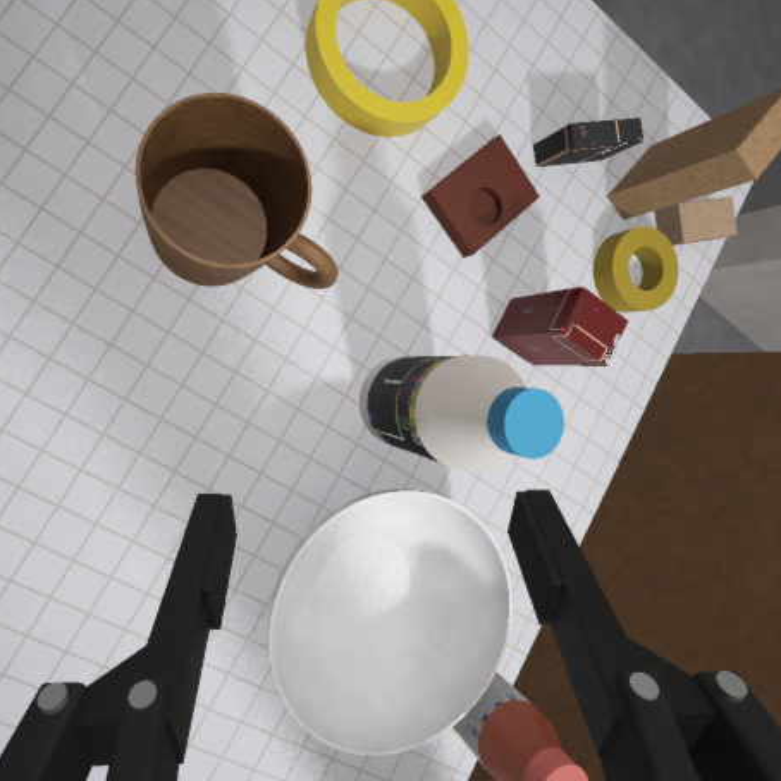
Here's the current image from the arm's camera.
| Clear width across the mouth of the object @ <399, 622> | 14.1 cm |
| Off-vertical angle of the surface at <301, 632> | 48° |
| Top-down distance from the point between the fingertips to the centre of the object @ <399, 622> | 12.8 cm |
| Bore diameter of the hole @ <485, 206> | 2.5 cm |
